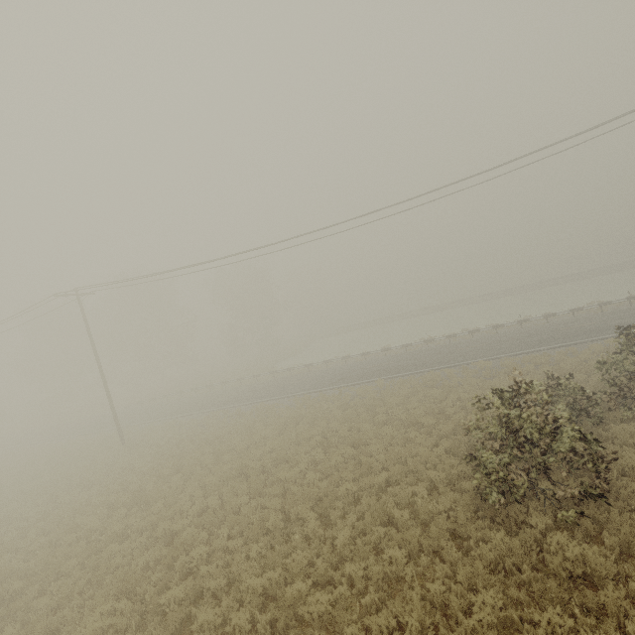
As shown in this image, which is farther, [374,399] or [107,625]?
[374,399]

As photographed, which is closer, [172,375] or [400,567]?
[400,567]

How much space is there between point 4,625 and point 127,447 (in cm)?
1467

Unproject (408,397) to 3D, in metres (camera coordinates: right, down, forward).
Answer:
(5.46, 4.80, 19.08)

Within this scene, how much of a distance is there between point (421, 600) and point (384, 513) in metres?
2.63

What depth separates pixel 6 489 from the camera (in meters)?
20.1

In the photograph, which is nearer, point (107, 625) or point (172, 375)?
point (107, 625)

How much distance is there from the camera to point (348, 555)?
8.28m

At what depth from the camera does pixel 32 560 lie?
11742mm

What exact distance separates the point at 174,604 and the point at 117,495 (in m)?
8.78

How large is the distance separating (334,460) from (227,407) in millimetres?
16390

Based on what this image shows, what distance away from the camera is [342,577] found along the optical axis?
778 cm

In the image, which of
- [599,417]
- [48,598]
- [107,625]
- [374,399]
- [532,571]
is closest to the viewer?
[532,571]

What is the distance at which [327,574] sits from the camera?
8.05 m

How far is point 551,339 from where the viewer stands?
22.0 m

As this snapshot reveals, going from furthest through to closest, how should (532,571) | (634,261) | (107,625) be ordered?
(634,261) → (107,625) → (532,571)

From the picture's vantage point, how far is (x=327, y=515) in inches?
412

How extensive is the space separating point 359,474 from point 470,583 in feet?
17.8

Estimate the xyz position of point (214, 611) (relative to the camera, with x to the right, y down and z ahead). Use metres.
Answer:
(-2.39, 6.84, 7.39)

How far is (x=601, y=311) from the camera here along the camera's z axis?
26.3m
